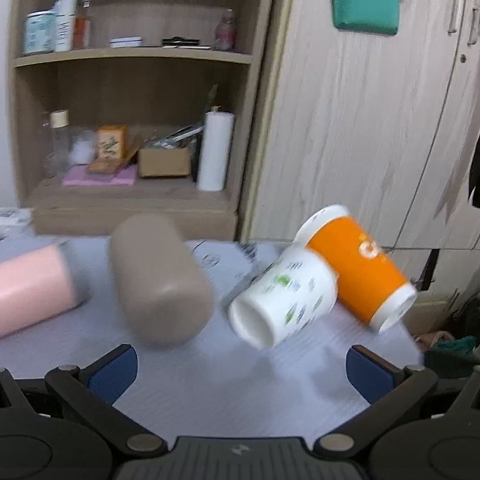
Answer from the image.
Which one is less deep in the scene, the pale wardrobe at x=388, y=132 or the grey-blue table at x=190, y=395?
the grey-blue table
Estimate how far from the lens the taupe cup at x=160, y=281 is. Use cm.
23.4 centimetres
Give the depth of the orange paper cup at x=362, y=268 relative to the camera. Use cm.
31.5 centimetres
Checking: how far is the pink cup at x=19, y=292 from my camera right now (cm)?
22.4 centimetres
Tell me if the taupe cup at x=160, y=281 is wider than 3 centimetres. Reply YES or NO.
YES
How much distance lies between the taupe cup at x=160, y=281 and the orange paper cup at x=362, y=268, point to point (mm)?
199 millimetres
